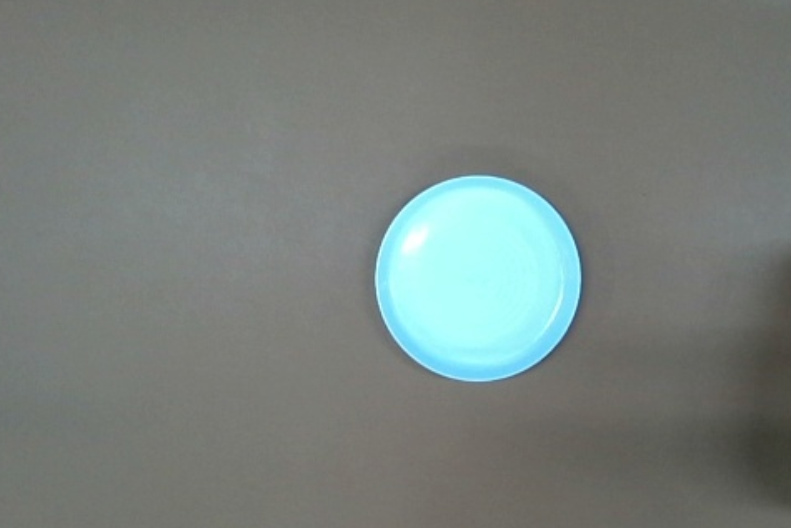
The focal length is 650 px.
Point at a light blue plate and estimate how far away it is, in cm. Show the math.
Pixel: (478, 262)
Edges: (375, 278), (580, 278)
Span in pixels = 580 − 375 = 205 px
Real span ≈ 18.6 cm
Depth = focal length × real span / span in pixels = 650 × 18.6 / 205 = 59.0 cm
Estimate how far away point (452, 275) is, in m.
0.597
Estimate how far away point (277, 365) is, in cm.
61.2
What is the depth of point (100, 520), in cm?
62.7
